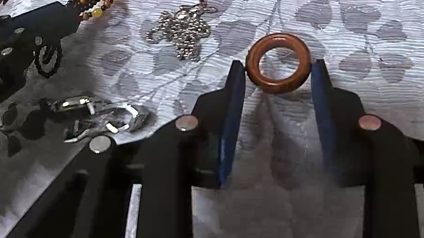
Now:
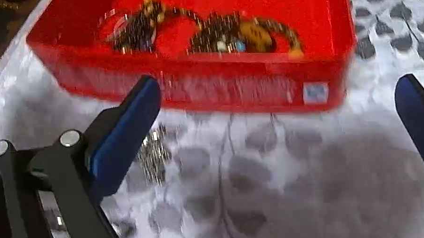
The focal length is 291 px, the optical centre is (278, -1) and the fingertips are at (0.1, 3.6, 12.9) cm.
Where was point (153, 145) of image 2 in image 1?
[191, 20]
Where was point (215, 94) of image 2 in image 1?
out of view
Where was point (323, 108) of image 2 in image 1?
out of view
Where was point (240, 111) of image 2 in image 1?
out of view
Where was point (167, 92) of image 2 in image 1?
out of view
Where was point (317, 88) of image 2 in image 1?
out of view
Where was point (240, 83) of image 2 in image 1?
out of view
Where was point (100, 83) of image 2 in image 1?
out of view
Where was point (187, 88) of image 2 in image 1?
out of view
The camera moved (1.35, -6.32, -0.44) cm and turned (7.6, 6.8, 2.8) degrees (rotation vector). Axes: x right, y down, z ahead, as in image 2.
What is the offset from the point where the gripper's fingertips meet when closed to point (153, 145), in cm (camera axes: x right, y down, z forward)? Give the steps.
Same point in image 1: (191, 20)
Lens distortion: too large to triangulate
Depth by eye: about 17.2 cm
Right of the camera: about -8.8 cm
Down from the camera: about 10.3 cm
From the fingertips = (right, down, depth) - fingertips = (-8.8, 10.3, 17.2) - (0.1, 3.6, 12.9) = (-8.9, 6.7, 4.3) cm
Between the fingers? no
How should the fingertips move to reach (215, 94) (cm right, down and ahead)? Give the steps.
Same point in image 1: out of view, so can't triangulate
Depth by eye: about 17.3 cm
Right of the camera: about -4.0 cm
Down from the camera: about 6.0 cm
From the fingertips = (right, down, depth) - fingertips = (-4.0, 6.0, 17.3) - (0.1, 3.6, 12.9) = (-4.1, 2.4, 4.4) cm
Between the fingers? no
